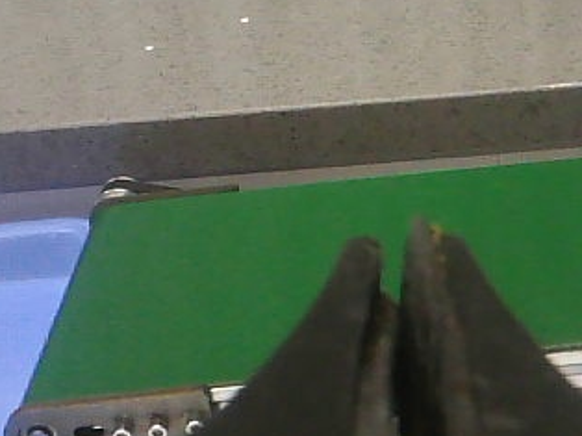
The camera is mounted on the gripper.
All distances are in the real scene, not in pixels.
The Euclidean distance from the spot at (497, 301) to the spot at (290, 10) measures 0.62 m.
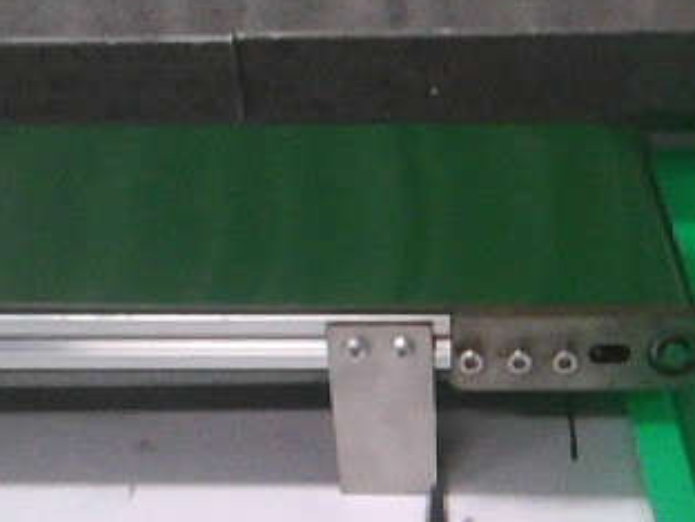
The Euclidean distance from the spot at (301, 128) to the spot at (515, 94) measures 0.11 m.
